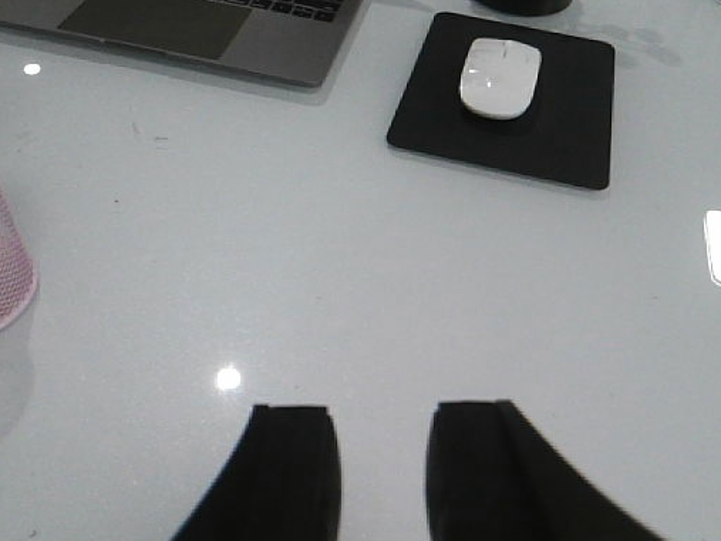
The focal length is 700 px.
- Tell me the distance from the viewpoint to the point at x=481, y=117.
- 54.1 cm
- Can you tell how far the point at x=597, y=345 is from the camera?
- 40.4 cm
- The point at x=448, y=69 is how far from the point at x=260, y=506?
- 54.7 cm
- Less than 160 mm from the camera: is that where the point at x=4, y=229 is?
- no
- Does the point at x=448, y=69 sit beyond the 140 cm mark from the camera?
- no
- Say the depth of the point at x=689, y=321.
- 42.1 cm
